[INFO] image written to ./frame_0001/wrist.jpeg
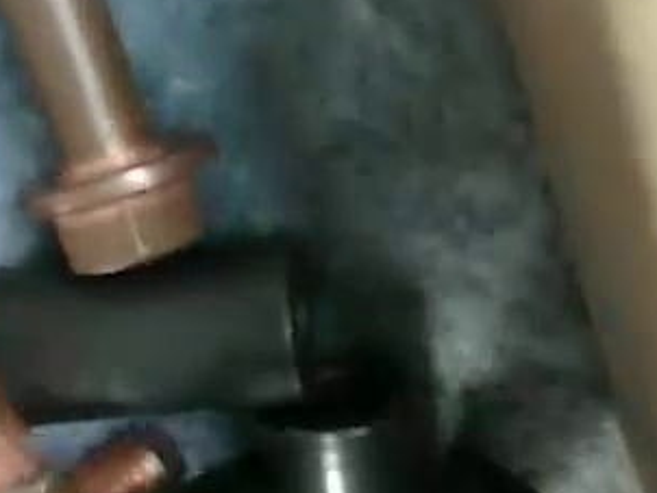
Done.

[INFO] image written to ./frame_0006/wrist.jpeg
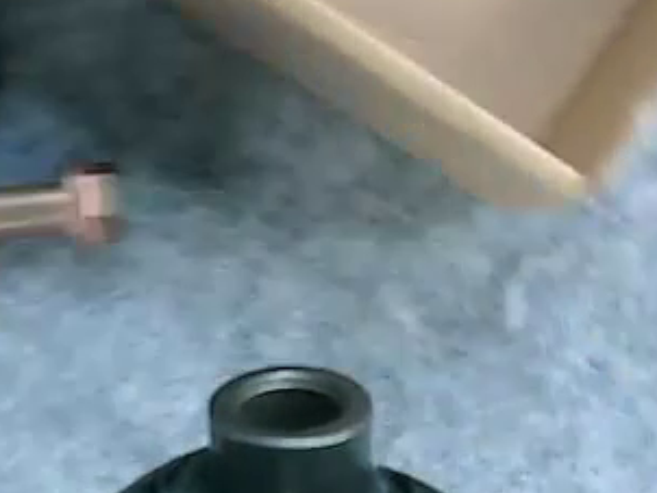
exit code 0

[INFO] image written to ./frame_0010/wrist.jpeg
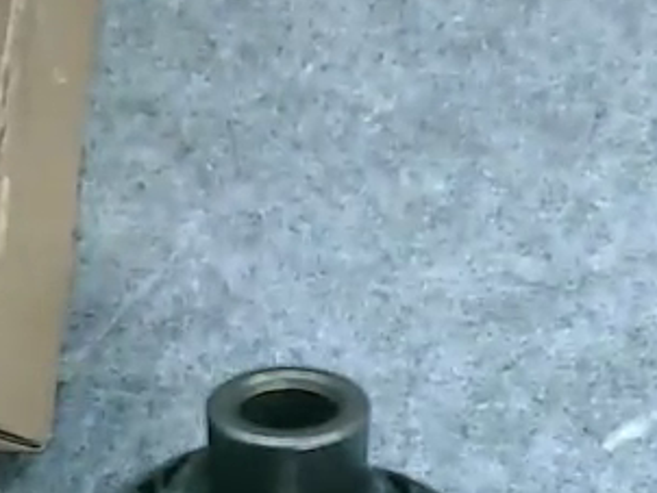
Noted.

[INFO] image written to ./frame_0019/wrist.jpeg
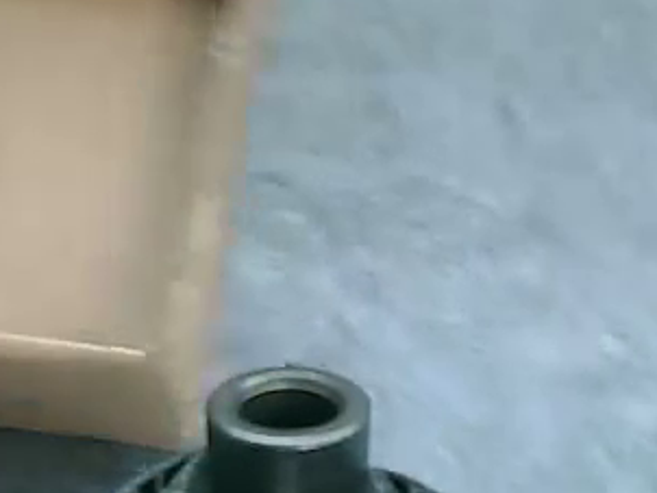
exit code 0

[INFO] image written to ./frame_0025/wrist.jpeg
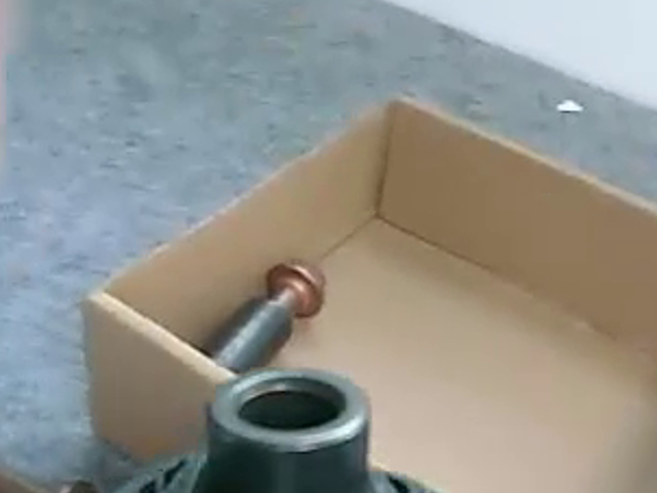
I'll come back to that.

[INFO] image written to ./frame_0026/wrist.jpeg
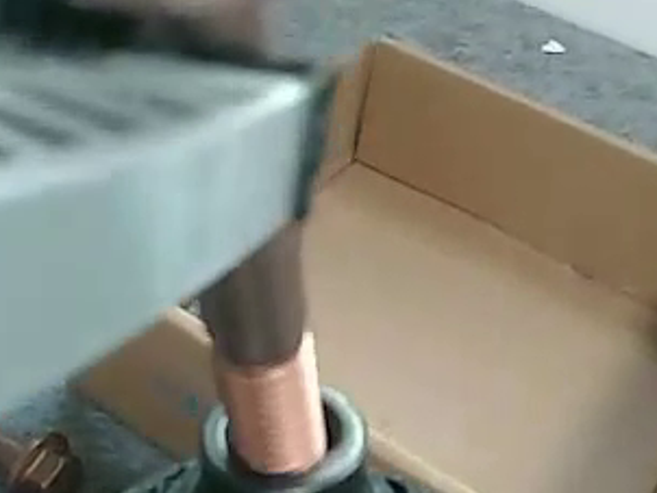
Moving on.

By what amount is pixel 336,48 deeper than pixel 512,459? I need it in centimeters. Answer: 17.7 centimetres
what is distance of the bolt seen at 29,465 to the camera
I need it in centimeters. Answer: 24.0 centimetres
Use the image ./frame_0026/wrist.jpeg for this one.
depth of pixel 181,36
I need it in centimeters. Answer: 8.0 centimetres
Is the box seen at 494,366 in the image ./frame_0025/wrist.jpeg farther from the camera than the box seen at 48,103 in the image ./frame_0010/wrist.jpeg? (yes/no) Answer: Yes
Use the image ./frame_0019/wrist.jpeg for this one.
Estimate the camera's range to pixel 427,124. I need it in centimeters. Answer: 27.4 centimetres
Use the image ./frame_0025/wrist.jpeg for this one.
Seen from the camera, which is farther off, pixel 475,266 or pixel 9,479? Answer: Pixel 475,266
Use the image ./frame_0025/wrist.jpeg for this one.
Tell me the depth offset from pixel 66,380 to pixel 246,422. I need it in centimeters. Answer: -17.7 centimetres
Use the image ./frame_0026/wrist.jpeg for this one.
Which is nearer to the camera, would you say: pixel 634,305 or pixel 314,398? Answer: Pixel 314,398
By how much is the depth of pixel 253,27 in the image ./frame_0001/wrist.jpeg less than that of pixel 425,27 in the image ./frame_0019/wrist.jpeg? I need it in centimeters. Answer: 18.7 centimetres
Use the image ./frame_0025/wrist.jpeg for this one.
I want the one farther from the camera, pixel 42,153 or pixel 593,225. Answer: Pixel 42,153
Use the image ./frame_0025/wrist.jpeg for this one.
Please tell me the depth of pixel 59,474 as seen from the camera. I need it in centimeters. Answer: 26.7 centimetres
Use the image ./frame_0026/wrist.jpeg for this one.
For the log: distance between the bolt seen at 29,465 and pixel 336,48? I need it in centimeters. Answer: 26.9 centimetres
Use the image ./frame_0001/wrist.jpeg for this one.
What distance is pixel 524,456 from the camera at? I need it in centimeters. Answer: 11.9 centimetres
